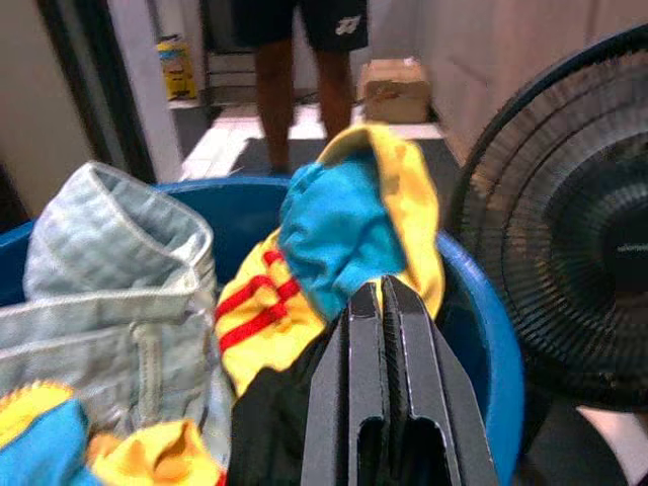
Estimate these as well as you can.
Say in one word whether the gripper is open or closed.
Closed
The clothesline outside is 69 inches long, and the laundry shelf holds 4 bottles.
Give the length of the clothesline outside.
69 inches
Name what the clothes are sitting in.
A large blue tub
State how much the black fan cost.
I can't tell the fan's price from the photo.
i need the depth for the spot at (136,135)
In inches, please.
The depth is 41.8 inches.
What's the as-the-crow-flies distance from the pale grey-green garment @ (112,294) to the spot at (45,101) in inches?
Close to 36.2 inches.
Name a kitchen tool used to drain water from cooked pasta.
A colander
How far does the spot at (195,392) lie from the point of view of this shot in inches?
Close to 9.7 inches.
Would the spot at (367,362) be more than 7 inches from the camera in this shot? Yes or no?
no
